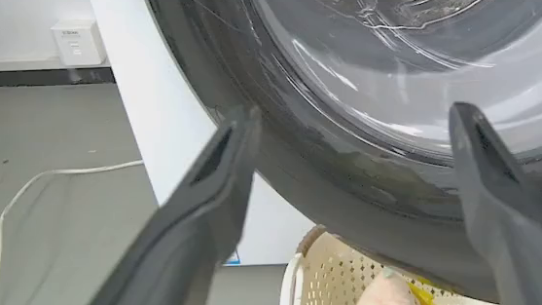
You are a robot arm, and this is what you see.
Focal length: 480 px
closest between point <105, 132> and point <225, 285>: Point <225, 285>
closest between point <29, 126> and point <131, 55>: Point <131, 55>
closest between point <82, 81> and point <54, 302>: Point <54, 302>
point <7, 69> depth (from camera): 1224 millimetres
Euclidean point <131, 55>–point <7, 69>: 888 millimetres
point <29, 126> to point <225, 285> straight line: 652 millimetres
